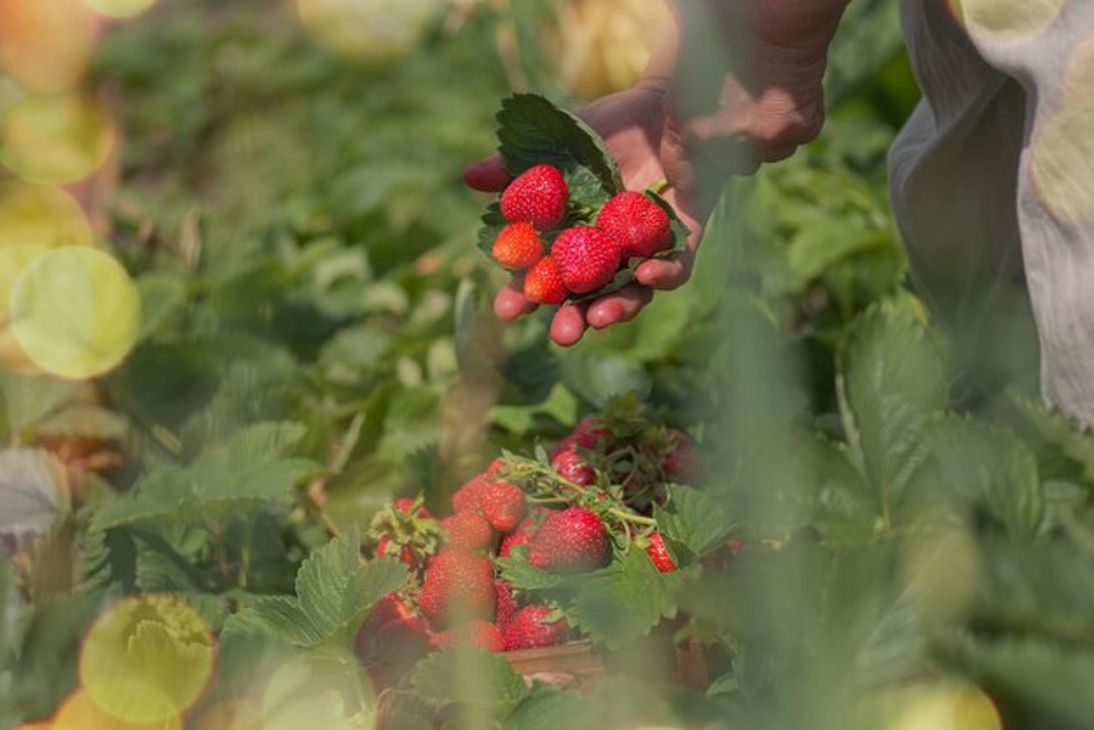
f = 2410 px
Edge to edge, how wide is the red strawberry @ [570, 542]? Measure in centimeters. about 2.9 cm
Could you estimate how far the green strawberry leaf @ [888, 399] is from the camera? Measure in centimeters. about 115.9 cm
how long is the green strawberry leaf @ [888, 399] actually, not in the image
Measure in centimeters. about 10.6 cm
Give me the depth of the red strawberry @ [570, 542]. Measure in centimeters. about 109.4 cm
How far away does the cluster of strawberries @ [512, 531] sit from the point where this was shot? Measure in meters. about 1.156 m
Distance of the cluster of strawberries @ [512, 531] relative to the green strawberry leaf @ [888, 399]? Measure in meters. about 0.192 m
